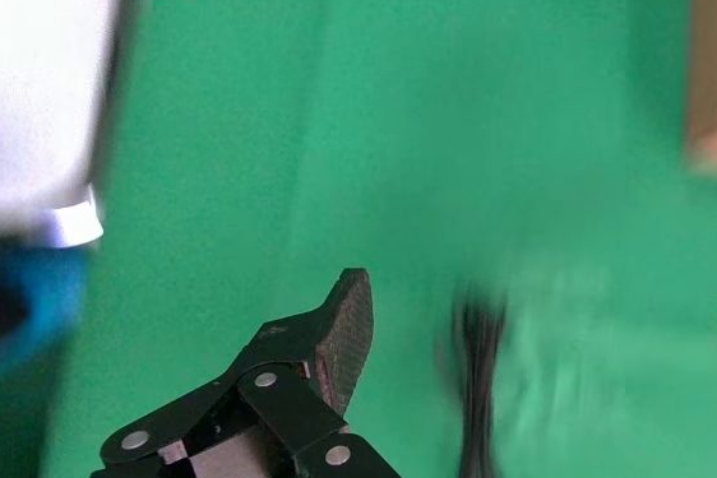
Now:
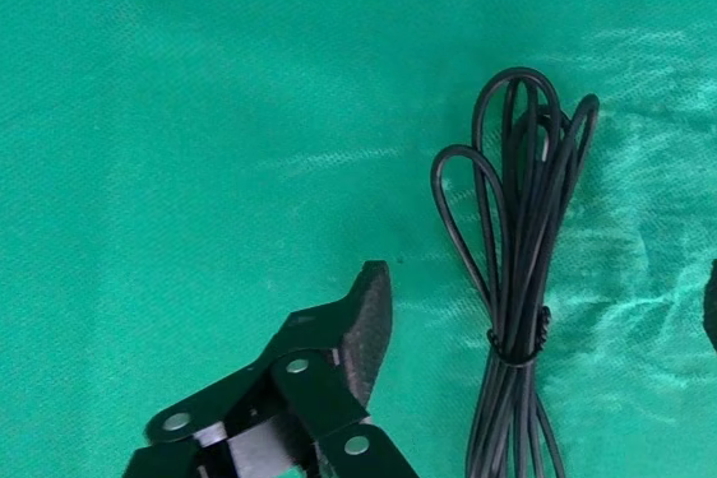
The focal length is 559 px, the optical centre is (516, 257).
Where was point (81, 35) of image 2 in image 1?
[252, 296]
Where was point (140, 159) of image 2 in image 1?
hidden
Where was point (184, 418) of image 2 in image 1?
on the gripper
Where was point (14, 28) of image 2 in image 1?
[222, 297]
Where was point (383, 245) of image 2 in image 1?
[398, 383]
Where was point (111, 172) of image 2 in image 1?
hidden
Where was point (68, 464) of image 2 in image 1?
out of view
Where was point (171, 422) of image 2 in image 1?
on the gripper
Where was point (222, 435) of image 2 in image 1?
on the gripper
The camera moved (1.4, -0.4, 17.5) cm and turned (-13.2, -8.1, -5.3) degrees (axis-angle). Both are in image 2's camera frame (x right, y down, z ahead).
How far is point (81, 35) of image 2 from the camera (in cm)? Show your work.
Same point in image 1: (252, 296)
Lens distortion: small
Corrected for the turn = (252, 296) rotated by (13.2, 8.1, 5.3) degrees = (344, 148)
Disparity in x = 344 − 81 = 263 px
Pixels from centre = 344 − 516 = -172 px
Depth = (focal length × move right − pixels from centre × move ahead) ÷ disparity = (559 × 1.4 − (-172) × 17.5) ÷ 263 = (782.6 − (-3010)) ÷ 263 = 3792.6 ÷ 263 = 14.4 cm
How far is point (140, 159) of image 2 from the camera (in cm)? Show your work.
Same point in image 1: hidden, so can't triangulate
Estimated depth ≈ 15.0 cm
